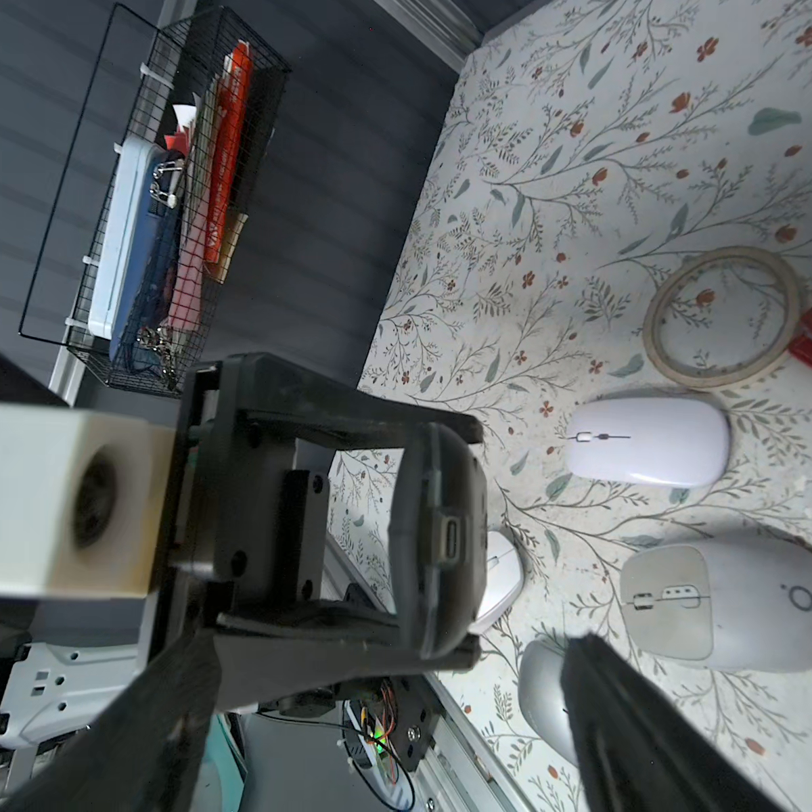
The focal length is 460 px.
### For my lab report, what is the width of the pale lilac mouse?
2.1 inches

